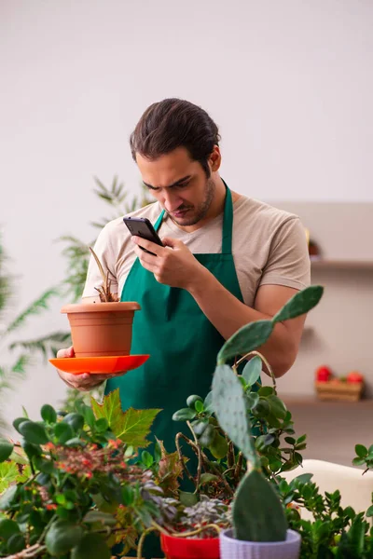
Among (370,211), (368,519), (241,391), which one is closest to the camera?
(241,391)

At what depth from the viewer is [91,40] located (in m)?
4.58

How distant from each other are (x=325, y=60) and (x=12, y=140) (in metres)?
2.01

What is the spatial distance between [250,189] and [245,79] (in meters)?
0.67

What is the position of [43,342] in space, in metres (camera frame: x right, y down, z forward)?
(-0.87, 0.38, 4.42)

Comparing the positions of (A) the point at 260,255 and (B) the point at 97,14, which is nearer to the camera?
(A) the point at 260,255

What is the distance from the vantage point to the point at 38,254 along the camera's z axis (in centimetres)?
462

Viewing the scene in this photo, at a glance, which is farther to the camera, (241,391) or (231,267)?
(231,267)

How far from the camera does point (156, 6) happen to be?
178 inches

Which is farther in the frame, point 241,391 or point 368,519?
point 368,519

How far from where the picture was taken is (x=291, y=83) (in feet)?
14.4

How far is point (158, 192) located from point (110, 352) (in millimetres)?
402

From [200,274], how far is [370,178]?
2.96 m

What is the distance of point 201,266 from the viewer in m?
1.61

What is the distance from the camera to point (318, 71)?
434 centimetres

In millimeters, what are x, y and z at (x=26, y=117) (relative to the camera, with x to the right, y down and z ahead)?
(-1020, -1032, 4633)

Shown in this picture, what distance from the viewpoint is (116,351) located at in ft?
5.08

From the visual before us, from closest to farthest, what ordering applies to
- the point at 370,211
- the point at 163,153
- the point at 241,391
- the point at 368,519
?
the point at 241,391 → the point at 163,153 → the point at 368,519 → the point at 370,211

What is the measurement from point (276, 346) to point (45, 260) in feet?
10.3

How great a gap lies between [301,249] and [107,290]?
0.53 metres

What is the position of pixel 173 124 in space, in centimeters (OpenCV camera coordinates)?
(-3, -36, 167)

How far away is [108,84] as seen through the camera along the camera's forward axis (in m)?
4.58

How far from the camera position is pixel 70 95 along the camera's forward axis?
4613mm
